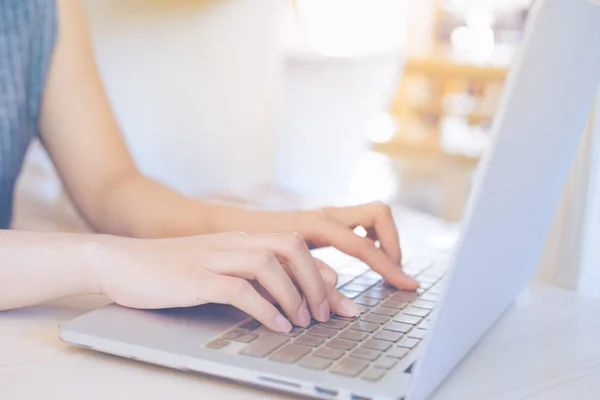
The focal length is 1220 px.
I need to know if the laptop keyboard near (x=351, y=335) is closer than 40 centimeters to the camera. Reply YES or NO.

NO.

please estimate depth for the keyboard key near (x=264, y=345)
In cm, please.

81.5 centimeters.

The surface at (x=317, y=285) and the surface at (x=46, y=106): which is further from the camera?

The surface at (x=46, y=106).

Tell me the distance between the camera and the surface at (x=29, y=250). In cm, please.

91.0 centimeters.

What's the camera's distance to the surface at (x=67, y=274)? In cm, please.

90.4 centimeters.

